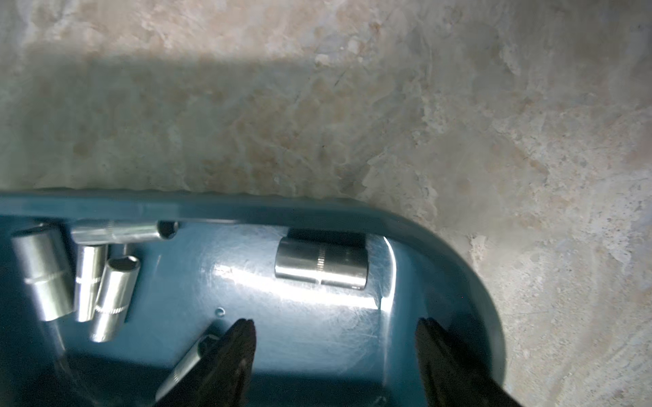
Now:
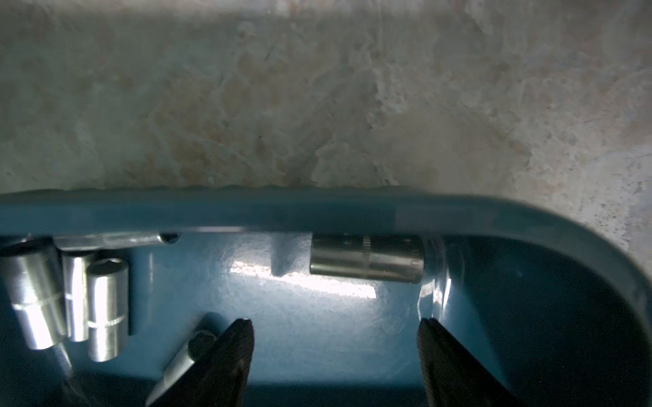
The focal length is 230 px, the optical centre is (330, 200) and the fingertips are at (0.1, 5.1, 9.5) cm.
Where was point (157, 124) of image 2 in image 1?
[238, 131]
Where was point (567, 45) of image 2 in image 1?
[580, 87]
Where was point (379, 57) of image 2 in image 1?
[427, 88]
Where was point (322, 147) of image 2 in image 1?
[374, 158]
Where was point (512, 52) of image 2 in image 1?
[536, 90]
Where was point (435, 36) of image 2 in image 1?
[474, 73]
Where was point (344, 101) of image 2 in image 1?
[396, 121]
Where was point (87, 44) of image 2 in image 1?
[191, 64]
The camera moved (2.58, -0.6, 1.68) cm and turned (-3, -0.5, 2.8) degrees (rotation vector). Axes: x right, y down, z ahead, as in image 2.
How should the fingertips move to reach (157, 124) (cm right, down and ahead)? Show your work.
Match in image 1: (238, 131)
Lens distortion: small
Corrected for the turn = (238, 131) rotated by (3, 0.5, -2.8) degrees = (235, 123)
Disparity in x = 235 - 157 = 78 px
Pixels from centre = 235 - 330 = -95 px
Depth = (focal length * move right - pixels from centre * move ahead) / disparity = (230 * 2.58 - (-95) * 1.68) / 78 = (593.4 - (-159.6)) / 78 = 753 / 78 = 9.7 cm
Right of the camera ~ -7.3 cm
Down from the camera ~ -3.0 cm
Offset = (right, down, depth) - fingertips = (-7.3, -3.0, 9.7) - (0.1, 5.1, 9.5) = (-7.4, -8.1, 0.2) cm
Between the fingers? no
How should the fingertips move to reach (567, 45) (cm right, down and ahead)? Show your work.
Match in image 1: (580, 87)
Lens distortion: small
Corrected for the turn = (580, 87) rotated by (3, 0.5, -2.8) degrees = (586, 58)
Disparity in x = 586 - 567 = 19 px
Pixels from centre = 586 - 330 = 256 px
Depth = (focal length * move right - pixels from centre * move ahead) / disparity = (230 * 2.58 - 256 * 1.68) / 19 = (593.4 - 430.08) / 19 = 163.32 / 19 = 8.6 cm
Right of the camera ~ 8.9 cm
Down from the camera ~ -5.5 cm
Offset = (right, down, depth) - fingertips = (8.9, -5.5, 8.6) - (0.1, 5.1, 9.5) = (8.8, -10.6, -0.9) cm
Between the fingers? no
